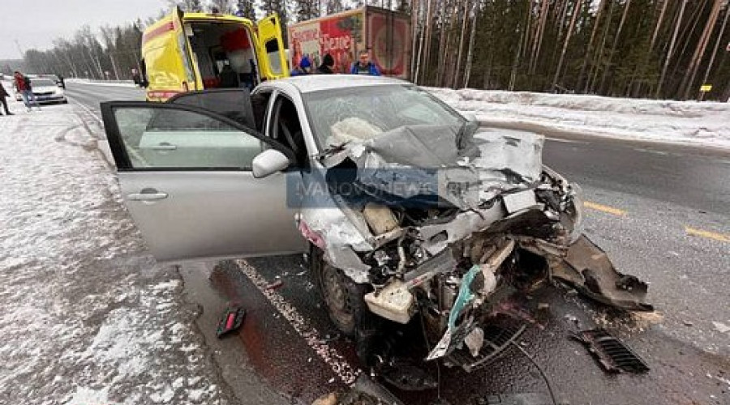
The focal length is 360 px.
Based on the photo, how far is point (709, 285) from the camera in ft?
9.43

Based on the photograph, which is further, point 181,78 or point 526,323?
point 181,78

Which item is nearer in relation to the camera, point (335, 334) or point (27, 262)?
point (335, 334)

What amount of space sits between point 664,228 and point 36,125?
19185mm

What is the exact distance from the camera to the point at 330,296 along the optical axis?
8.64 ft

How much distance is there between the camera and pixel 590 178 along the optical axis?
18.6 ft

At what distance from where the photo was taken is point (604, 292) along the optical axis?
2.62 m

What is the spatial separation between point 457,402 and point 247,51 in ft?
29.3

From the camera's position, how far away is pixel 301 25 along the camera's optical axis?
1611 centimetres

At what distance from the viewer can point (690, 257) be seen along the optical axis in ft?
10.7

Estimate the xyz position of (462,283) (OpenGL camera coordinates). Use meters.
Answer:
(0.50, -0.42, -1.88)

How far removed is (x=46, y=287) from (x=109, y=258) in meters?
0.58

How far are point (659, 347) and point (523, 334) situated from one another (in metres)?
0.80

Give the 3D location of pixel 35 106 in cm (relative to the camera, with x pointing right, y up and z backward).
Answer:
(-1958, 571, -2167)

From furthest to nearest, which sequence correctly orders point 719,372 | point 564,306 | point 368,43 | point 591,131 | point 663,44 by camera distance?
point 663,44 → point 368,43 → point 591,131 → point 564,306 → point 719,372

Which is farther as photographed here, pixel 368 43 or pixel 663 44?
pixel 663 44

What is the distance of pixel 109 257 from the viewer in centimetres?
391

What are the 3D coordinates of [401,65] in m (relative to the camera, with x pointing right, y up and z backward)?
(1.44, 5.47, -14.52)

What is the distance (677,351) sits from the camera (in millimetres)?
2273

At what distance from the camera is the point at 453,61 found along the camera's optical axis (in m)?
25.6

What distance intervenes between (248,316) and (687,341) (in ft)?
9.91

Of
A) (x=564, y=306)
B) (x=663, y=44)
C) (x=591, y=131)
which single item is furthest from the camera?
(x=663, y=44)

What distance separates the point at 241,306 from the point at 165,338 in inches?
22.4
